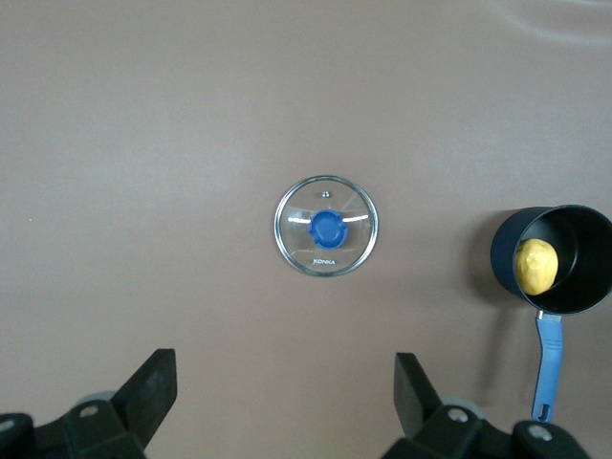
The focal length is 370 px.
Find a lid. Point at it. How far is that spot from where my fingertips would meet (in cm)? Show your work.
Where the fingertips would meet: pixel (285, 373), depth ≈ 16.4 cm
Lid: pixel (325, 226), depth ≈ 56.9 cm
Ahead = object depth - fingertip depth = 56.9 - 16.4 = 40.5 cm
Right of the fingertips ≈ 3.6 cm
Down from the fingertips ≈ -7.4 cm
Straight-line distance = √(ahead² + right² + down²) = √(40.5² + 3.6² + (-7.4)²) = 41.3 cm
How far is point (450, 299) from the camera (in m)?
0.644
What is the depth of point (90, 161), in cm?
61.5
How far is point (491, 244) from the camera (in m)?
0.635
